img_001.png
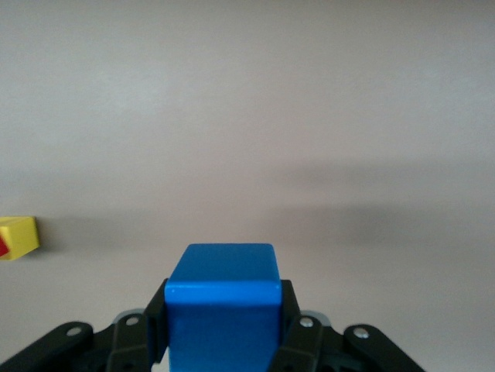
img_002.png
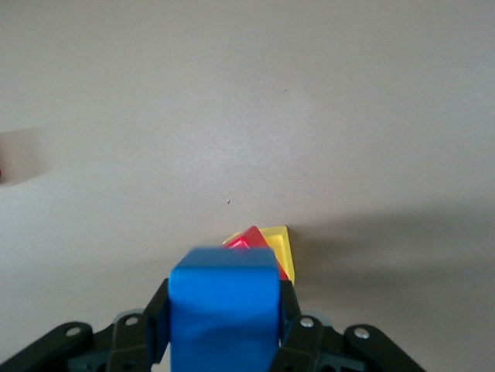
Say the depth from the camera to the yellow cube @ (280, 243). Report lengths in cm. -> The depth is 23 cm.
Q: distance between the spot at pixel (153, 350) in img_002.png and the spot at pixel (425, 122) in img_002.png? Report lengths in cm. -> Just about 26 cm.
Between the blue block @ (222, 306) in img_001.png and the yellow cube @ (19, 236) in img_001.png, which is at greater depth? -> The yellow cube is farther.
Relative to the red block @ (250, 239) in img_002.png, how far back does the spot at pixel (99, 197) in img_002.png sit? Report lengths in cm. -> The spot at pixel (99, 197) in img_002.png is 11 cm farther back.
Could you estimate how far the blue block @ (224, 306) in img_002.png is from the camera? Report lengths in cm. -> Close to 13 cm.
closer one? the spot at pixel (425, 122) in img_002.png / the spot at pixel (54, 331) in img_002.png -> Should be the spot at pixel (54, 331) in img_002.png.
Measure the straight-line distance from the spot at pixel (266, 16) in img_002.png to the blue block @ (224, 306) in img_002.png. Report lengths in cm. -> Around 26 cm.
